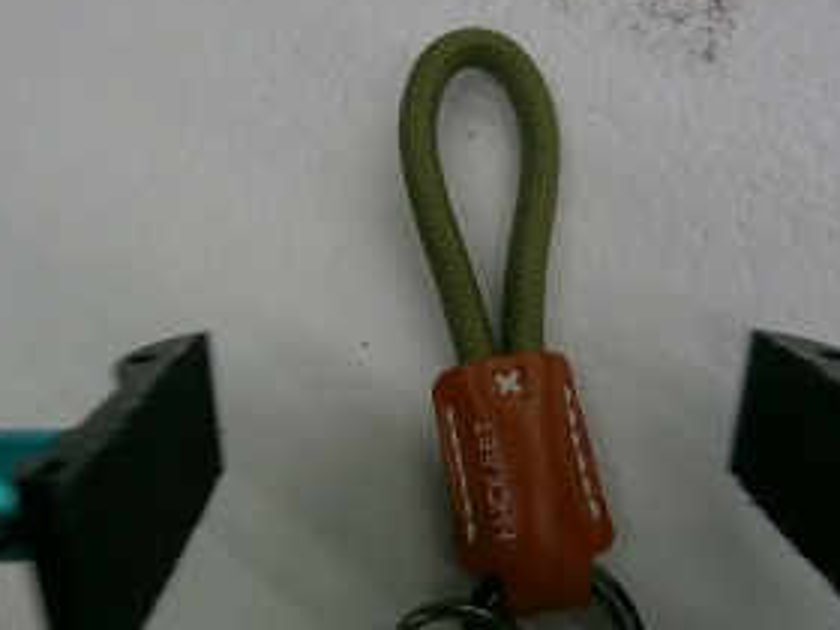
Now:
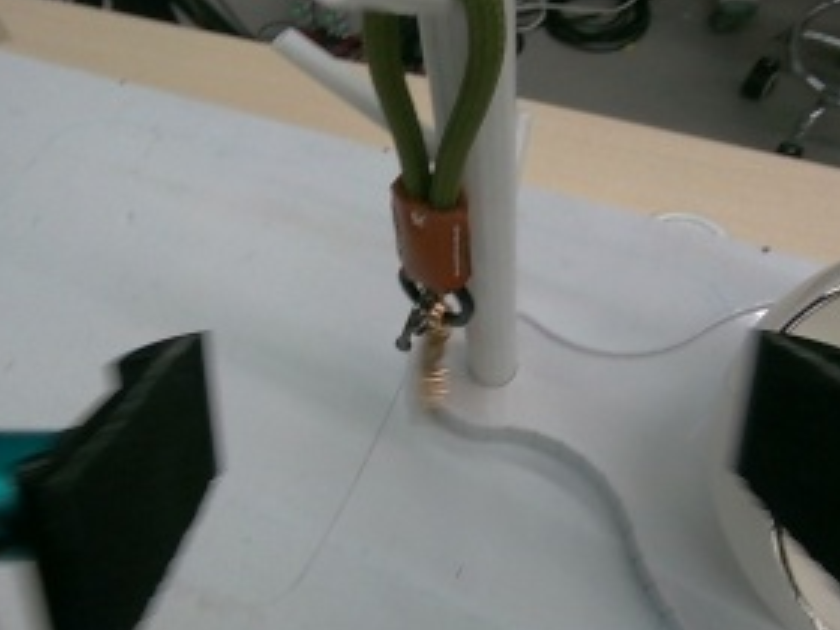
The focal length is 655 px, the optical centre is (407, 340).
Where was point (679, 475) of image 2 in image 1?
out of view
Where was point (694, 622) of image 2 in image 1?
out of view
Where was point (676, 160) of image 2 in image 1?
out of view
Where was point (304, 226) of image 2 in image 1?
out of view
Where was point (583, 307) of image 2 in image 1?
out of view
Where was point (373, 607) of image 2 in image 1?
out of view
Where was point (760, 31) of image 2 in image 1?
out of view
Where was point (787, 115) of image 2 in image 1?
out of view
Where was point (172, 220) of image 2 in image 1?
out of view
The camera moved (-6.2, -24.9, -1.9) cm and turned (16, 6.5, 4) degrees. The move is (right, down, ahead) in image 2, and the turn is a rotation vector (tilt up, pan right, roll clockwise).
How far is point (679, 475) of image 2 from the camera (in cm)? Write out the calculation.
Same point in image 1: out of view, so can't triangulate
Depth by eye ≈ 24.2 cm
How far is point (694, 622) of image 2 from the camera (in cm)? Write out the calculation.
Same point in image 1: out of view, so can't triangulate
Depth by eye ≈ 21.9 cm
